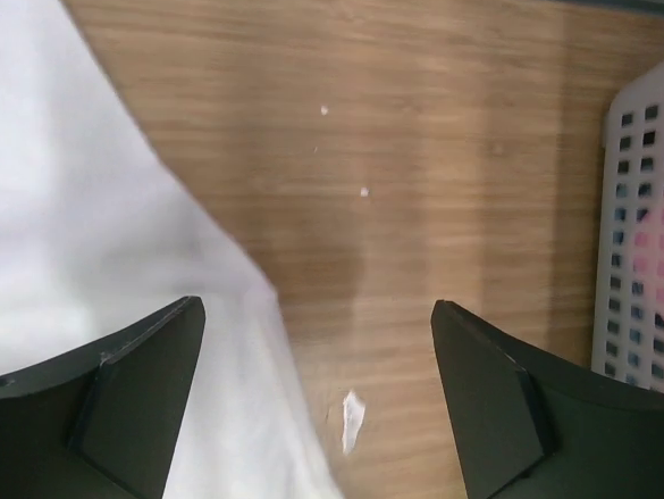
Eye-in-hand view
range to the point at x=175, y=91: 16.1cm
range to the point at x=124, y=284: 16.2cm
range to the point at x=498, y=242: 20.9cm
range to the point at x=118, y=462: 9.0cm
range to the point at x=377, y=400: 19.9cm
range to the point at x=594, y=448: 6.2cm
